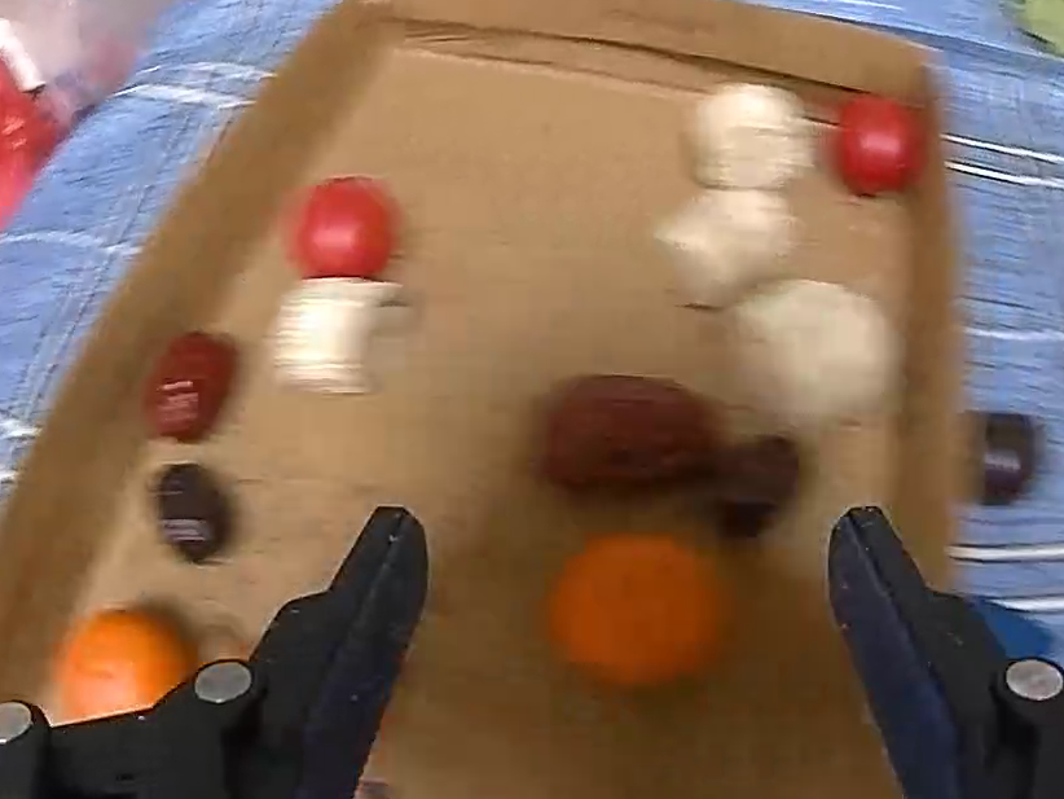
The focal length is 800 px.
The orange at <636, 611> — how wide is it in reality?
3.8 cm.
